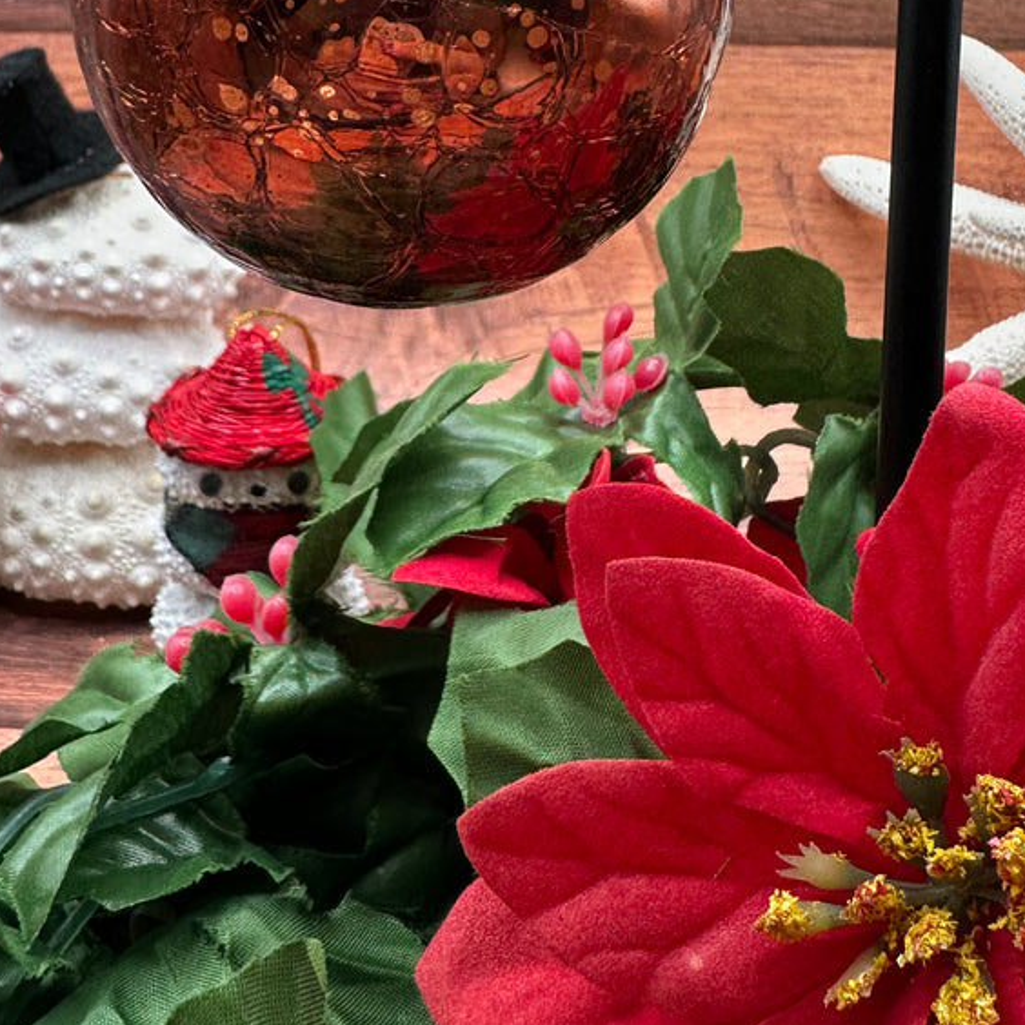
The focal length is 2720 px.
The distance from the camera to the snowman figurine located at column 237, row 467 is 505 millimetres.
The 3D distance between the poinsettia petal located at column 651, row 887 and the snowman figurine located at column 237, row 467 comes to 265 millimetres.
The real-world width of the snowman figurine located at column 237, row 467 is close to 34 millimetres.
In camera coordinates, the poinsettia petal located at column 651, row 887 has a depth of 253 millimetres.
